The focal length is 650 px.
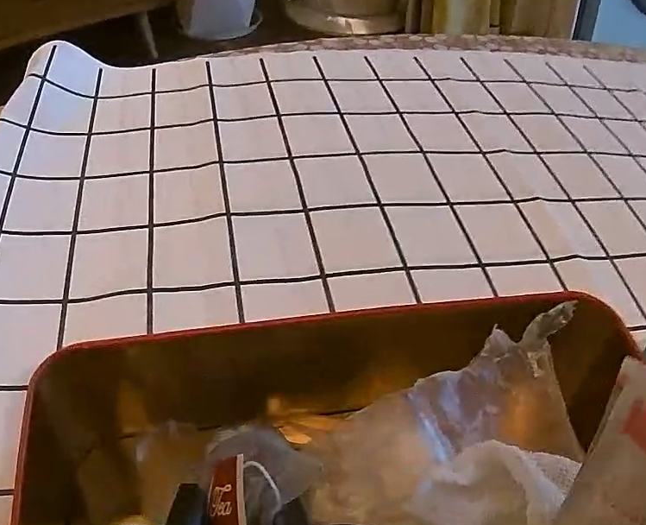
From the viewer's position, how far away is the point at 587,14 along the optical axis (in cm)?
160.2

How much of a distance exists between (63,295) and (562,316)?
0.686 feet

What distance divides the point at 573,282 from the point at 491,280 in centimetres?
4.5

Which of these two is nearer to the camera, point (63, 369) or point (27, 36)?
point (63, 369)

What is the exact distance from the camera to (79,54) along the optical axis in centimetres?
42.3

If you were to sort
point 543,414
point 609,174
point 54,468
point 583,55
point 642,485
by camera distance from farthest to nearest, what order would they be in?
point 583,55, point 609,174, point 543,414, point 54,468, point 642,485

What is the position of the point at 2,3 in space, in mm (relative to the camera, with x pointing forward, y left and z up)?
(1237, 687, 602)

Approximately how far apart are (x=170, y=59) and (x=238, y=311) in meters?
1.434

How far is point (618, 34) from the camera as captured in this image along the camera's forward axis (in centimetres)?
171.6

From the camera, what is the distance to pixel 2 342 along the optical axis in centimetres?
24.8

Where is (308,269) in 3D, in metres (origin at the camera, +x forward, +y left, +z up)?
(0.297, 0.007, -0.003)

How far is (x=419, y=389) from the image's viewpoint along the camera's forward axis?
191 millimetres

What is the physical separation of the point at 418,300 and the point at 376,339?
3.63 inches

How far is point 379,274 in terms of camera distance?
297mm

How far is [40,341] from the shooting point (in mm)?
254

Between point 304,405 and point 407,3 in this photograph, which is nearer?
point 304,405

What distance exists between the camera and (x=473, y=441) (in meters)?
0.178
